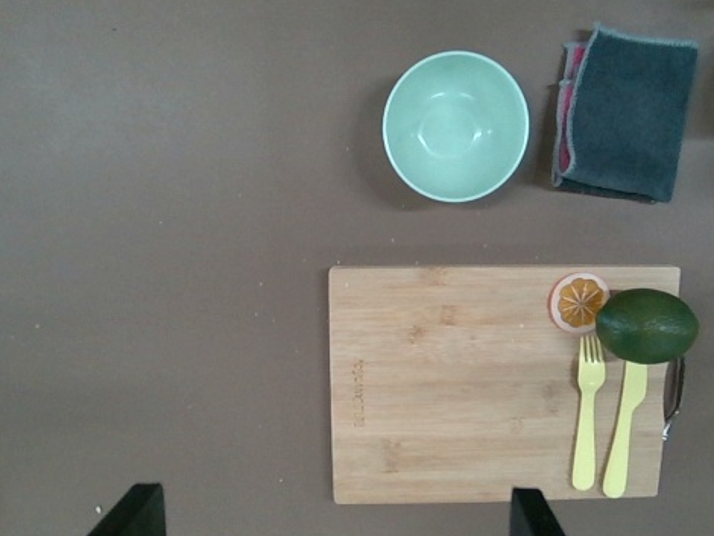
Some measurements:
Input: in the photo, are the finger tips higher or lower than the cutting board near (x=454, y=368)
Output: Lower
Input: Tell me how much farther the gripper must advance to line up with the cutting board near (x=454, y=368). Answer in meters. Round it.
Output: Roughly 0.39 m
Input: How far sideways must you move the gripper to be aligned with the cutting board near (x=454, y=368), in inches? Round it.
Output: Right by 3 in
